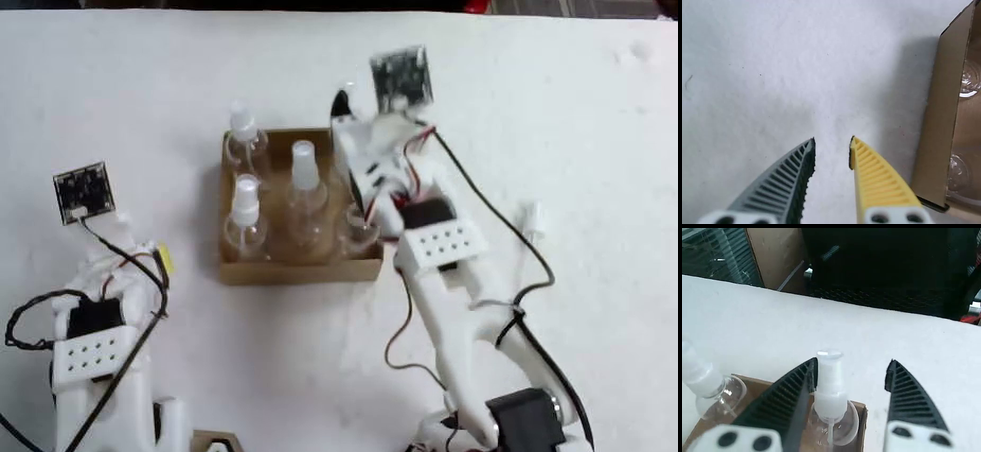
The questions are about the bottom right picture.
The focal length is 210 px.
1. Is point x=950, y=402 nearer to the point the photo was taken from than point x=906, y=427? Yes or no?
No.
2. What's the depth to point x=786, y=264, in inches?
52.6
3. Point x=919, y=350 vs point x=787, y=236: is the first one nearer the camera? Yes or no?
Yes.
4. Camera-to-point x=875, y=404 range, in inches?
10.6
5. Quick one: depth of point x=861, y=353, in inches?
12.9
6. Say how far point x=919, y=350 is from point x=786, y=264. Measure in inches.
47.3
